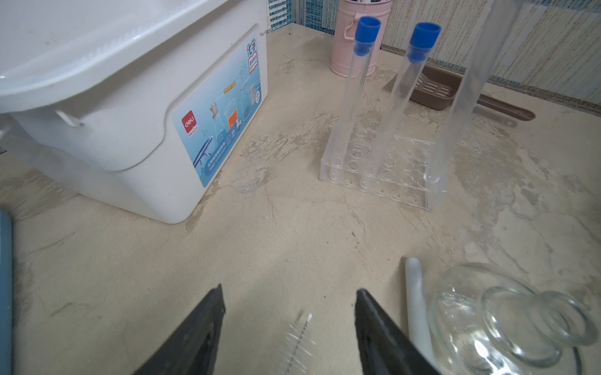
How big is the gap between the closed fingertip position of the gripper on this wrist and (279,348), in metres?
0.113

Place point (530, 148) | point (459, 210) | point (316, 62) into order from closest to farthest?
point (459, 210)
point (530, 148)
point (316, 62)

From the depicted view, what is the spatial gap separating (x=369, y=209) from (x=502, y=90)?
0.369 meters

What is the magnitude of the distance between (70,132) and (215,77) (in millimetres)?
133

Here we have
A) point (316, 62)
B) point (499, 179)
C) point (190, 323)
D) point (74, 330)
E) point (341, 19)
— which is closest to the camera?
point (190, 323)

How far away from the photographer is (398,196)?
0.256m

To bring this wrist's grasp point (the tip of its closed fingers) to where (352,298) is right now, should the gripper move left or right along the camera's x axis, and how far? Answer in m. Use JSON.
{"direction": "right", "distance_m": 0.059}

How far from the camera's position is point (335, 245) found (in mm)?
223

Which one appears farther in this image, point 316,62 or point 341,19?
point 316,62

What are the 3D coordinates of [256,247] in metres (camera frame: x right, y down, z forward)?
(-0.035, 0.067, 0.226)

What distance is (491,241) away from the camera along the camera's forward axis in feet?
0.720

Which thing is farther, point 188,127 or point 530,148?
point 530,148

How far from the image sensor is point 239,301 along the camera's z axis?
0.644 feet

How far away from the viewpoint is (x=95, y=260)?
0.736ft

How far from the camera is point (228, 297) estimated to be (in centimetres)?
19.9

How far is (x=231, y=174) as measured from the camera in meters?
0.287

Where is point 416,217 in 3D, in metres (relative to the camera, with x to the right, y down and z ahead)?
(0.145, 0.039, 0.239)

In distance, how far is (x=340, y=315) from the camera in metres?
0.186

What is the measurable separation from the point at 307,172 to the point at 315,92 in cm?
18.9

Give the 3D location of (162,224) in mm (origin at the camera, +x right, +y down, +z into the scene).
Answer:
(-147, 48, 246)

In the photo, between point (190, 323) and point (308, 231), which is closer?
point (190, 323)

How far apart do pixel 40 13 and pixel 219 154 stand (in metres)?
0.240

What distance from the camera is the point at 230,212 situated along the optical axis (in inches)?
9.95

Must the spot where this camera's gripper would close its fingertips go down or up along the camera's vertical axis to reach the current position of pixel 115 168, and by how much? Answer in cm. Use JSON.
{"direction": "up", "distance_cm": 5.9}

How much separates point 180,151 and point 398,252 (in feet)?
0.771

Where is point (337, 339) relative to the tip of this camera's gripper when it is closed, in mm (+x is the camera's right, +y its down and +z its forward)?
(42, 74, 82)

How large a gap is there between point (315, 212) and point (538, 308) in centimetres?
17.2
